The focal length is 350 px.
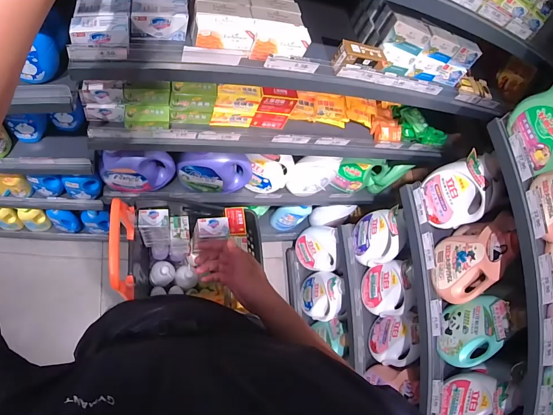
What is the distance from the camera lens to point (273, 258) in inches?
75.70

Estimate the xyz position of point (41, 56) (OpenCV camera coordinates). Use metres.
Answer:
(-0.389, -0.259, 0.450)

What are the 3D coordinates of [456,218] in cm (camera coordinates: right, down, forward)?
(52.3, 4.4, 90.0)

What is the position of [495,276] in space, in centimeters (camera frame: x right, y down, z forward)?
(59.0, 18.8, 76.2)

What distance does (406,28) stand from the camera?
607mm

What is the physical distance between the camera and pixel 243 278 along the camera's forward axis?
21.97 inches

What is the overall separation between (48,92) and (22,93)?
0.208 feet

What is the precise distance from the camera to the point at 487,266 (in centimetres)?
77.9

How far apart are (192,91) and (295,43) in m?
0.256

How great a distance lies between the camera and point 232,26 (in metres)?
0.514

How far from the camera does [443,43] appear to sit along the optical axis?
2.172ft

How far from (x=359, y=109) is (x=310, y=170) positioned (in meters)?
0.287

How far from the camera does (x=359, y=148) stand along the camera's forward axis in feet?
3.196

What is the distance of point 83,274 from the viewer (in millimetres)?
1371

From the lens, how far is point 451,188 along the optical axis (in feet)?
2.878
